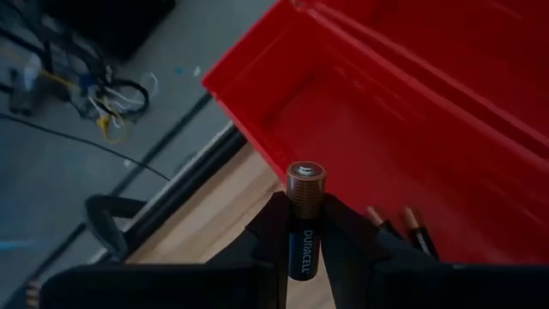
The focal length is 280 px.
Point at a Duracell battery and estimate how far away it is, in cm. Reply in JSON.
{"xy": [305, 175], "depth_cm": 9.6}
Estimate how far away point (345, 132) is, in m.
0.269
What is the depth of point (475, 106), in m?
0.144
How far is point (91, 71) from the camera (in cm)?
230.5
